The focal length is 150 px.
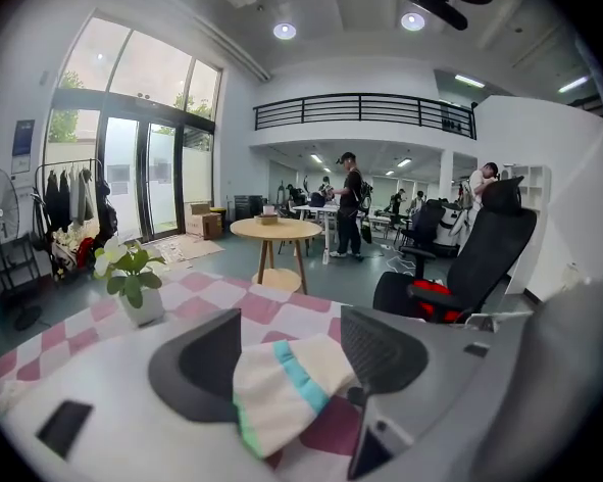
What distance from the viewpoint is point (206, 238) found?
2708 millimetres

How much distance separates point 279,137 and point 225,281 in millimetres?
4582

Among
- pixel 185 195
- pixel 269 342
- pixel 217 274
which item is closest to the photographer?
pixel 269 342

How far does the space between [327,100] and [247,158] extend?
281.7cm

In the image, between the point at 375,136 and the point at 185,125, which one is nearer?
the point at 185,125

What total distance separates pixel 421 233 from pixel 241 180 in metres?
4.666

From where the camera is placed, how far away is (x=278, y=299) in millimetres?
303

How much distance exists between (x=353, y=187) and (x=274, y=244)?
160.6 centimetres

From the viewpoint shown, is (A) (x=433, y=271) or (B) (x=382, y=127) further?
(B) (x=382, y=127)

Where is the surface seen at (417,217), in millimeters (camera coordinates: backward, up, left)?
(-2701, 463, -2357)

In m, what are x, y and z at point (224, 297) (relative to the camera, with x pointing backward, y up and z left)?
(-0.286, -0.118, 0.156)

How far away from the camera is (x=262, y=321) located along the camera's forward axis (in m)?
0.243

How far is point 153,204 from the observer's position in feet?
7.194

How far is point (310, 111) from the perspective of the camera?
3365mm

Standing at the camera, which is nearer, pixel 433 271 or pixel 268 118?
pixel 433 271

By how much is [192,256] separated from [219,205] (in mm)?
2025

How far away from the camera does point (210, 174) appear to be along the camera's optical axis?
11.068 ft

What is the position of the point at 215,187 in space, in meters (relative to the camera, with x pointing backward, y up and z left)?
(-3.455, 1.365, 2.182)

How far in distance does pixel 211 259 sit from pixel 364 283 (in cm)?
202.1

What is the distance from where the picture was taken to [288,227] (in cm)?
97.6

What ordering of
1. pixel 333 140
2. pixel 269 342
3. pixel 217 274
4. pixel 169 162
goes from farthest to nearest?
pixel 333 140
pixel 169 162
pixel 217 274
pixel 269 342

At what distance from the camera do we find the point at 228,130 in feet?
10.427

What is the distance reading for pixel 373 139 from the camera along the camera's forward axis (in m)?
3.020
